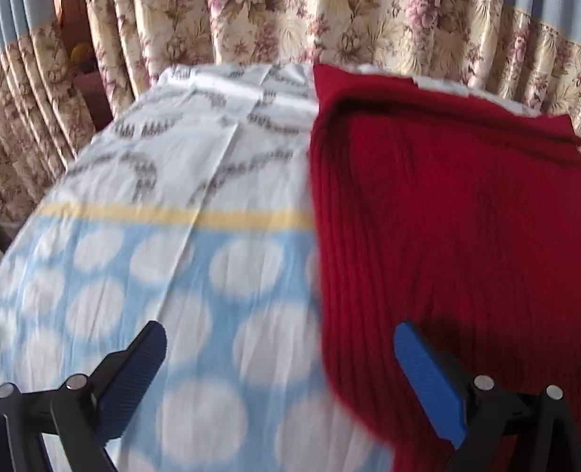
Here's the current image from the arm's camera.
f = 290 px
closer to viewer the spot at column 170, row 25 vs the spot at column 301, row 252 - the spot at column 301, row 252
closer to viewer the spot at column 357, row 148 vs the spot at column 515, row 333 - the spot at column 515, row 333
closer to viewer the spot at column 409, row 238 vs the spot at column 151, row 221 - the spot at column 409, row 238
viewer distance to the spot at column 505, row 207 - 0.196 metres
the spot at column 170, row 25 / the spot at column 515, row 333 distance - 0.858 metres
